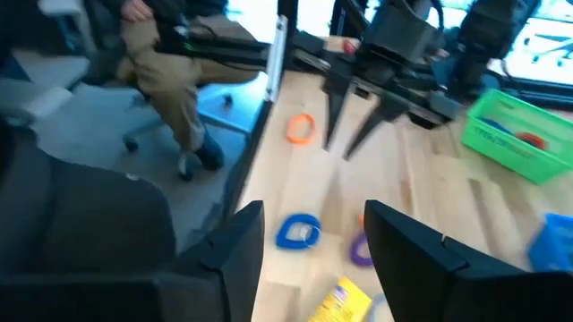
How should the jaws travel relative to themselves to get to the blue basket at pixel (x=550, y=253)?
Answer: 26.6 centimeters right, 14.7 centimeters down, 15.9 centimeters forward
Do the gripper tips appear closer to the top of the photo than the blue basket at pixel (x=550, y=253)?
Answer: yes
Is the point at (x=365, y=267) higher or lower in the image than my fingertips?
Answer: lower
